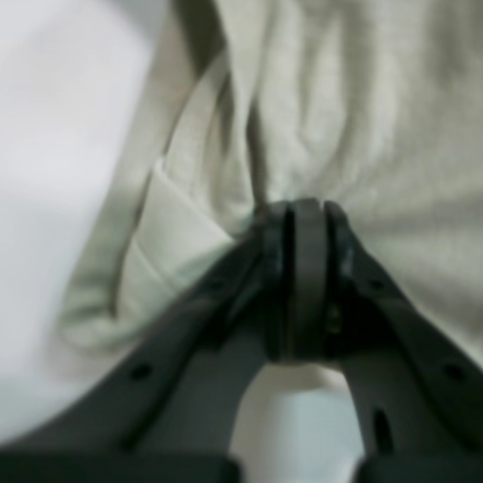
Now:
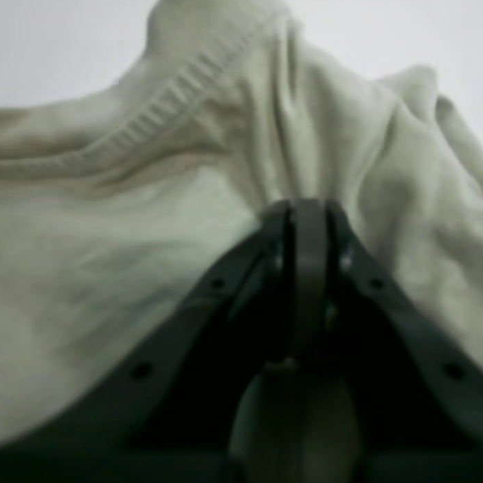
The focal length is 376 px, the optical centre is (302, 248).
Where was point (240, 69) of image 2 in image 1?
out of view
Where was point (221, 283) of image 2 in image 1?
on the gripper
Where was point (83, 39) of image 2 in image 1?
out of view
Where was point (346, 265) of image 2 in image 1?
on the gripper
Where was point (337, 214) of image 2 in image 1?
on the gripper
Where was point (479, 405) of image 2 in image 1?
on the gripper
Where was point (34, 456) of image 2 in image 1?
on the gripper
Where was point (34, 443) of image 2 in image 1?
on the gripper
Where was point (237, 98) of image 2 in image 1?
out of view
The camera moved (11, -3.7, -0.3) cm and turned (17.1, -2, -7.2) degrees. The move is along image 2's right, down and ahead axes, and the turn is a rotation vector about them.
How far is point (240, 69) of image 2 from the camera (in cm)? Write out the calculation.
Match in image 1: out of view, so can't triangulate
Depth by eye ≈ 13.5 cm
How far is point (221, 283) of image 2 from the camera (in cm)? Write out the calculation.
Match in image 1: it moves with the camera, so can't triangulate
Depth by eye ≈ 8.7 cm
